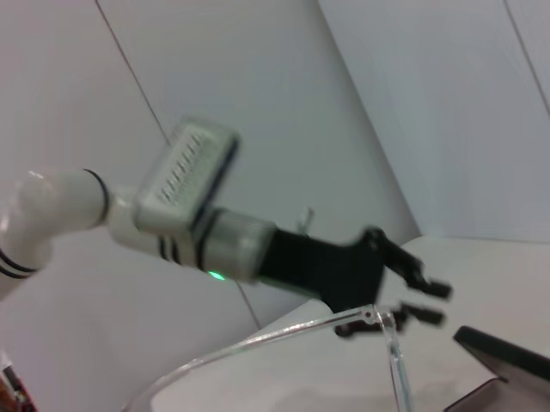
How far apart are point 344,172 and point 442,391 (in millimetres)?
589

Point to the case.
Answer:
(507, 355)

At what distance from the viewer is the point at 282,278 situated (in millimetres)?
449

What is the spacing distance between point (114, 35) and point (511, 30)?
0.640 meters

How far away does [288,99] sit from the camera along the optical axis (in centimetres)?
102.5

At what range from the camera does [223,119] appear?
0.989m

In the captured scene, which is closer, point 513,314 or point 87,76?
point 513,314

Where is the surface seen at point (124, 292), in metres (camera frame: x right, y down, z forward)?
(-0.277, 0.150, 0.925)

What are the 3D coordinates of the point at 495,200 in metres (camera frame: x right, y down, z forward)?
(0.344, -0.011, 0.840)

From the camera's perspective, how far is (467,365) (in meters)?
0.566

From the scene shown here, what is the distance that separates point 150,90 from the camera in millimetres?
943

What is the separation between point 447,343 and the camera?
2.047 ft

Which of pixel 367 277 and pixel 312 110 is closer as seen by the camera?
pixel 367 277

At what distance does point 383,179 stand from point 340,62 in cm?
25.7

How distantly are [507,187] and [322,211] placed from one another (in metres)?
0.366

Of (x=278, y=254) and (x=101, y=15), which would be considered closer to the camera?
(x=278, y=254)

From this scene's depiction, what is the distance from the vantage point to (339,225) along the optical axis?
1.068 m

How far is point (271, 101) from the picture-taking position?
3.331ft
